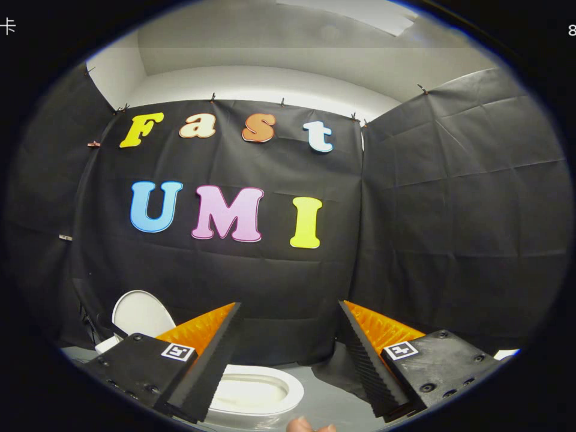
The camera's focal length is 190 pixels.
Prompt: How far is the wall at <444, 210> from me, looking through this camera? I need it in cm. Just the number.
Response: 63.6

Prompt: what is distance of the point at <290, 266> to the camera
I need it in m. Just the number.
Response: 0.988

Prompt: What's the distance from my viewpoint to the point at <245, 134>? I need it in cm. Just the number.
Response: 102.0

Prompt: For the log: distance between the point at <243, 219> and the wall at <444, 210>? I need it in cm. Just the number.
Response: 96.3

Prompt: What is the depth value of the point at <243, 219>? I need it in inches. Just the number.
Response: 38.1

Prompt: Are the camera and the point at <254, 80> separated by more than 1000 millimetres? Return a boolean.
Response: true

